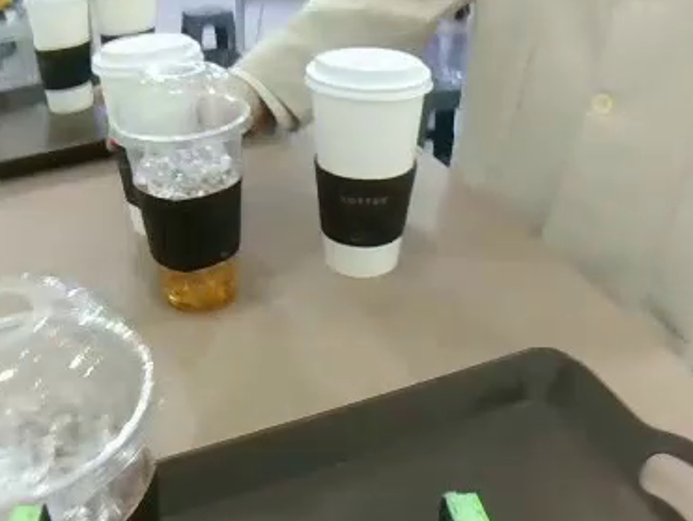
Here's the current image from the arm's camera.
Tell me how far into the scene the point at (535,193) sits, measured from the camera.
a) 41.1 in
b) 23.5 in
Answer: b)
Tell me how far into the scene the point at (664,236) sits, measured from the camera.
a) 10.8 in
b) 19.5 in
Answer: b)
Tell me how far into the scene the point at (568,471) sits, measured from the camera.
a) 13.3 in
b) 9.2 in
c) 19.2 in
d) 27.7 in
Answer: a)
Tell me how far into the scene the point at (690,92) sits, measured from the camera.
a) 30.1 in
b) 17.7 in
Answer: b)
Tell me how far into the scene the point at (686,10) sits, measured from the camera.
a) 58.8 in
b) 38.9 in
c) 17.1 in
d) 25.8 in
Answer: c)
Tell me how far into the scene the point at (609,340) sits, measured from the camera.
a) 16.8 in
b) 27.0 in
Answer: a)
